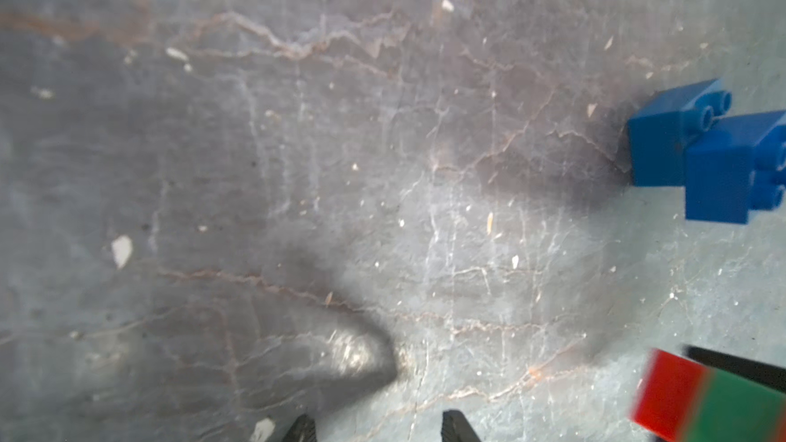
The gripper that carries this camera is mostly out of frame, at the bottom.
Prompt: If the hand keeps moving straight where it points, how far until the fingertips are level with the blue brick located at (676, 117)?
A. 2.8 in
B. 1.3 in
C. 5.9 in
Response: A.

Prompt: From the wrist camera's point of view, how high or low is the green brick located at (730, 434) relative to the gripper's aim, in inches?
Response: Down: 0.4 in

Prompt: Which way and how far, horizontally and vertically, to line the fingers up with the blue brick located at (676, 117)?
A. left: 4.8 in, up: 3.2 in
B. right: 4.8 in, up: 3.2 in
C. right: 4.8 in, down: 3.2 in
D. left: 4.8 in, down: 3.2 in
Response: B.

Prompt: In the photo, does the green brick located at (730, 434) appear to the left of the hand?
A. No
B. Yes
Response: A.

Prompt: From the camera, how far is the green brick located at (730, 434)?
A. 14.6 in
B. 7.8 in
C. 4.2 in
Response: C.

